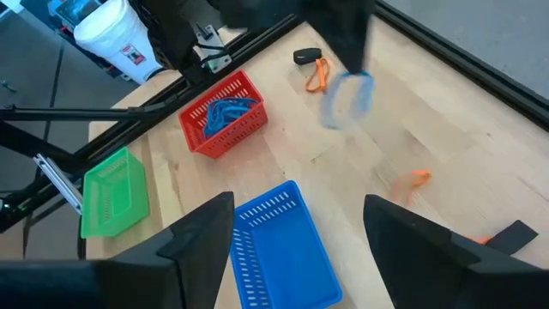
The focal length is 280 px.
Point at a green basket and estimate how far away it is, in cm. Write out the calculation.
Pixel: (107, 177)
Edge pixels: (112, 156), (115, 235)
Apparent span = √((115 - 112)² + (235 - 156)²) = 79 px
Actual span ≈ 15.7 cm
Distance from the camera = focal length × actual span / apparent span = 280 × 15.7 / 79 = 55.6 cm
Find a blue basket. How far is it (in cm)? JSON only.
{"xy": [285, 275], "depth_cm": 36.7}
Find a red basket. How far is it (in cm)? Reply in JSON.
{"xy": [235, 87], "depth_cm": 53.9}
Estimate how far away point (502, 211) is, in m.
0.306
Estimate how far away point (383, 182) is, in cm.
37.5
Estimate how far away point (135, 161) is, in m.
0.563
